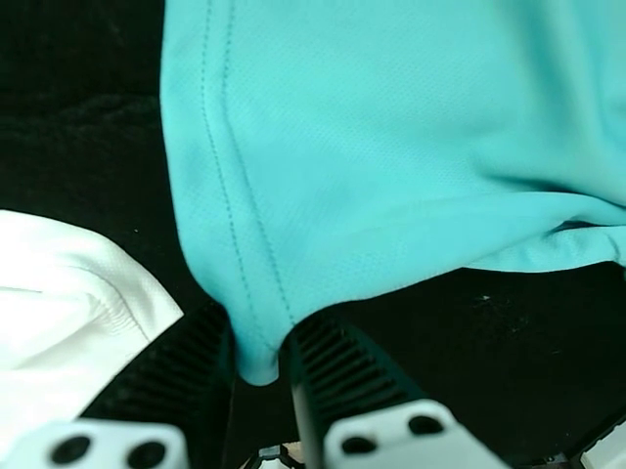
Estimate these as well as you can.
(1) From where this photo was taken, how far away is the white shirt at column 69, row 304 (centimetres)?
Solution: 16.2 centimetres
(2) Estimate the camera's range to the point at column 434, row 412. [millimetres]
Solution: 79 millimetres
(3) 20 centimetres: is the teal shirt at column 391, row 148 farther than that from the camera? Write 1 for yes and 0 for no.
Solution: 0
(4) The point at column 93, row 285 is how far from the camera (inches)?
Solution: 6.4 inches
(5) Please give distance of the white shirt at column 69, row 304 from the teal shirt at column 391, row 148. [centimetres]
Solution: 12.9 centimetres
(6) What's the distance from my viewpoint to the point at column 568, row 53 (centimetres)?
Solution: 14.9 centimetres
